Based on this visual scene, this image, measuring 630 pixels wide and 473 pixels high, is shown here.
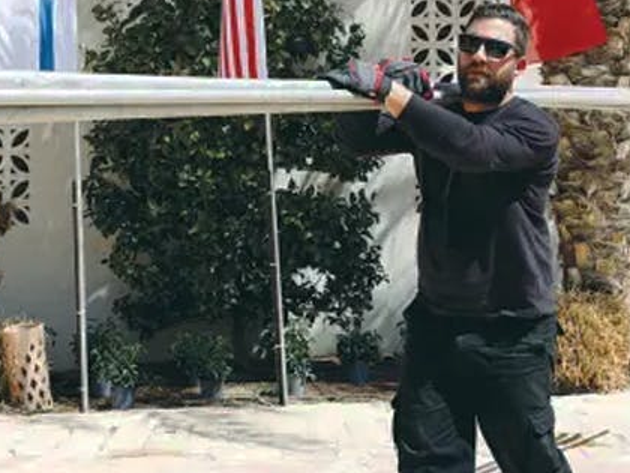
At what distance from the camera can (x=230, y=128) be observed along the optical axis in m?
9.03

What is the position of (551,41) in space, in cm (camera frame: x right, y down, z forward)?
(150, -124, 776)

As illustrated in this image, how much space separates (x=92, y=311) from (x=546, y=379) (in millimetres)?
6355

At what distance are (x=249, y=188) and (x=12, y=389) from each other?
2.13 metres

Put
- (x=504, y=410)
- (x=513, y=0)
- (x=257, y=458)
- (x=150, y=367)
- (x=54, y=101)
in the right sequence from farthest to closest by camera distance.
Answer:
(x=150, y=367), (x=513, y=0), (x=257, y=458), (x=504, y=410), (x=54, y=101)

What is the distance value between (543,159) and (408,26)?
21.5ft

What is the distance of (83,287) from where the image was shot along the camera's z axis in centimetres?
818

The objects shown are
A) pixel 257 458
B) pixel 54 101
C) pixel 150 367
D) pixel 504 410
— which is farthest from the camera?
pixel 150 367

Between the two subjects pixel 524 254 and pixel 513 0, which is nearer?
pixel 524 254

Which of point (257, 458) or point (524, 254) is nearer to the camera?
point (524, 254)

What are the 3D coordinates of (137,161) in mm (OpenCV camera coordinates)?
(-1283, -547, 9062)

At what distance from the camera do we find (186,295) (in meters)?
9.12

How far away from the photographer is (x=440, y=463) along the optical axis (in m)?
3.45

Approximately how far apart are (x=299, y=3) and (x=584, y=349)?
3.32 m

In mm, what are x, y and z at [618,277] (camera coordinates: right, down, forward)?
(2117, 282, 8573)

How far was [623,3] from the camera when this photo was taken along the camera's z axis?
8.55 meters

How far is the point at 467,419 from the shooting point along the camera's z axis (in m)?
3.54

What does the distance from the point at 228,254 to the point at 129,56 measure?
1.64 metres

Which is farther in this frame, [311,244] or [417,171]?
[311,244]

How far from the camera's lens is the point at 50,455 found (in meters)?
6.62

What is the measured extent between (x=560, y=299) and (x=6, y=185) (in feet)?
13.7

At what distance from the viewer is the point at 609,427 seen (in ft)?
23.3

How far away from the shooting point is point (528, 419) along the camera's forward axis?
3.48 meters
